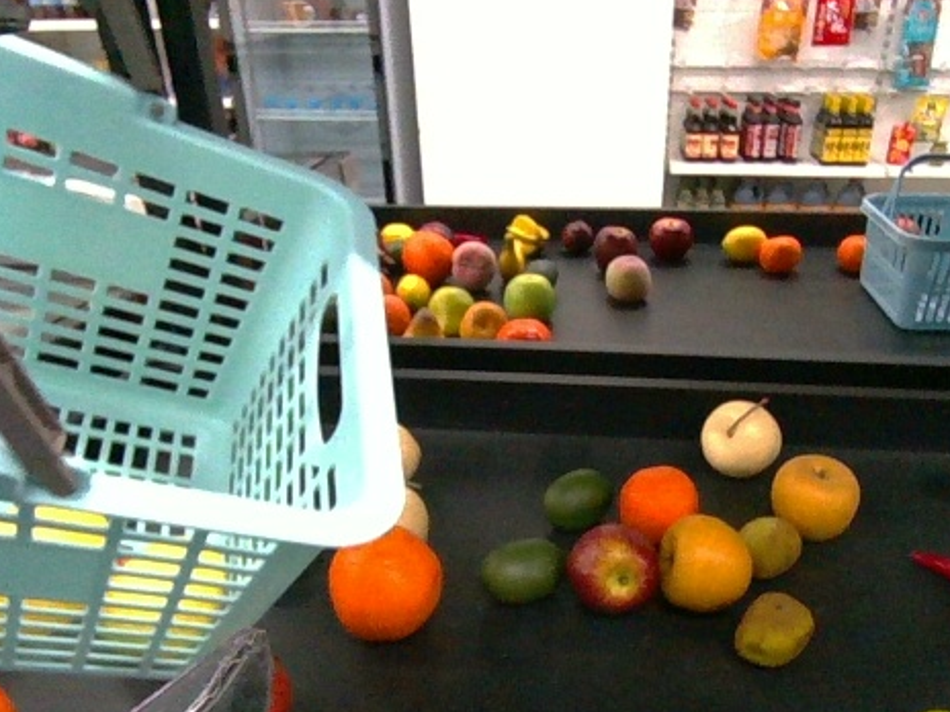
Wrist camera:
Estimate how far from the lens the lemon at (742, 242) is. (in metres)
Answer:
1.673 m
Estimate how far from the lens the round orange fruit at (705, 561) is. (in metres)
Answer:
0.714 m
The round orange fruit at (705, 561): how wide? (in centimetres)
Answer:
8.2 cm
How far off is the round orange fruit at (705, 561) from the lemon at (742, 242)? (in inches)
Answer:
44.9 in
